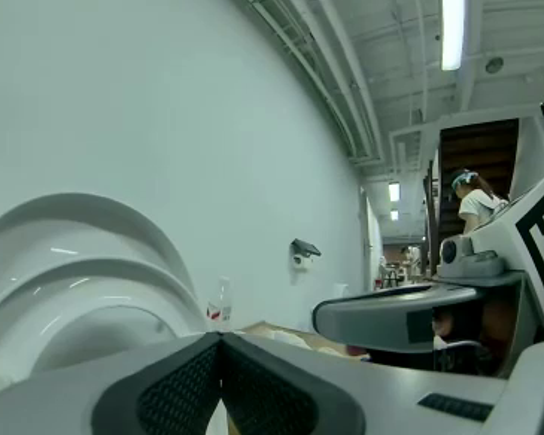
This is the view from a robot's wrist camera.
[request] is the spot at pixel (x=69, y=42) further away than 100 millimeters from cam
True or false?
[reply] true
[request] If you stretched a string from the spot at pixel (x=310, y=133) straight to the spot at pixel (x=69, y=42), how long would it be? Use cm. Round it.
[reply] around 177 centimeters
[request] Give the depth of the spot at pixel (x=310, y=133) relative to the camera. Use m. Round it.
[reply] around 1.89 meters
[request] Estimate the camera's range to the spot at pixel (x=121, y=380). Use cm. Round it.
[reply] around 5 centimeters
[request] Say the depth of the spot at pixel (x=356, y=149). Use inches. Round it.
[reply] around 125 inches
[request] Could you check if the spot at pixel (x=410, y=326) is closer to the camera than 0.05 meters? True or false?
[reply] false
